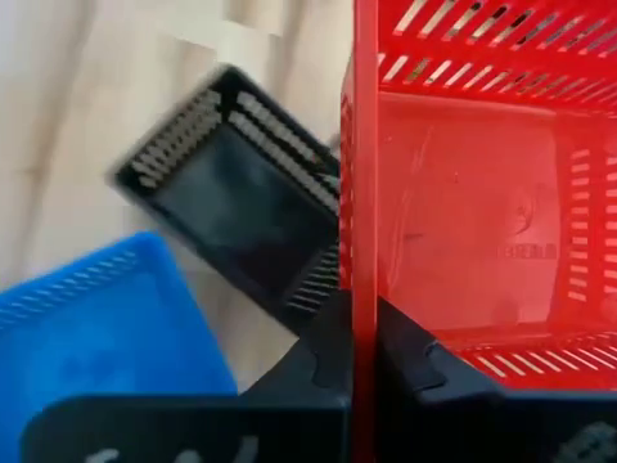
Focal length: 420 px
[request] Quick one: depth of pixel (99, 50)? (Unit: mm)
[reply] 308
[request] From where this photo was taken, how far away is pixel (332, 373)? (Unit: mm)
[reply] 63
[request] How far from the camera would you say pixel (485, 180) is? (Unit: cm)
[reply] 20.8
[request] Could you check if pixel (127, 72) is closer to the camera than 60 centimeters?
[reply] Yes.
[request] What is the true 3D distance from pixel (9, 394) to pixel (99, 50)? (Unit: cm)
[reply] 24.0
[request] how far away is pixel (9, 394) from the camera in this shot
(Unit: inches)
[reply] 10.1
